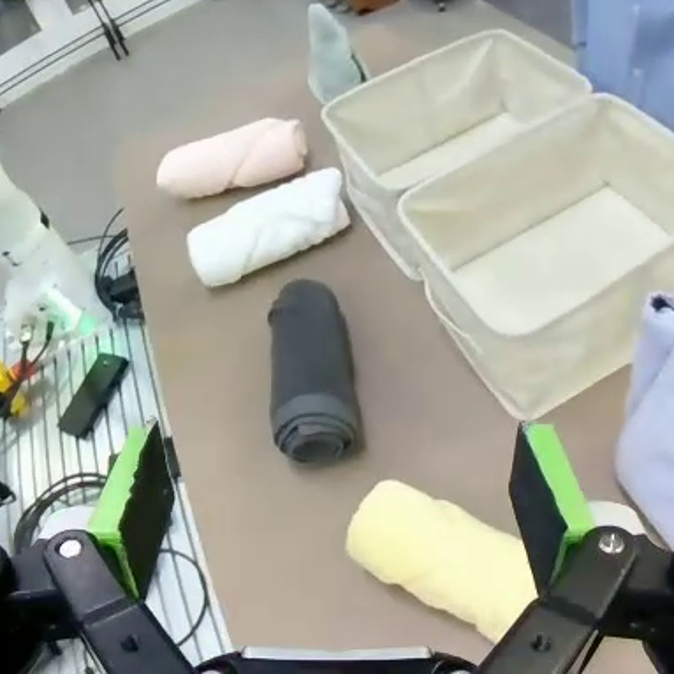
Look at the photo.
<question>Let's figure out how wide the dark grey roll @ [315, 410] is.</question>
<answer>approximately 8.1 cm</answer>
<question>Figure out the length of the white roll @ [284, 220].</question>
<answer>approximately 20.3 cm</answer>
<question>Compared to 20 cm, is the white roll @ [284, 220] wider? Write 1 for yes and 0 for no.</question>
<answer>0</answer>
